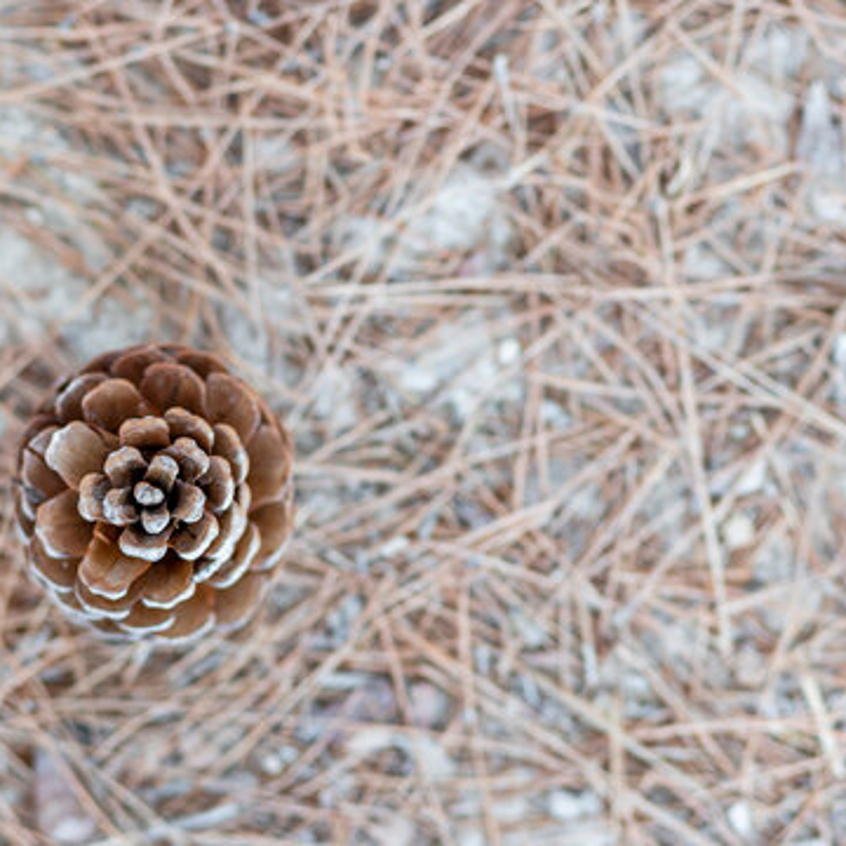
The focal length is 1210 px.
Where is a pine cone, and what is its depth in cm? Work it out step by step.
Location: (156, 494)
Opposite edges: (144, 346), (165, 640)
Apparent size = √((165 - 144)² + (640 - 346)²) = 295 px
Physical size ≈ 6.2 cm
Depth = focal length · physical size / apparent size = 1210 · 6.2 / 295 = 25.4 cm
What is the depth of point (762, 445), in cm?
32.5
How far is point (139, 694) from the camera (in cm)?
32.1
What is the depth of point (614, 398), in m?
0.33
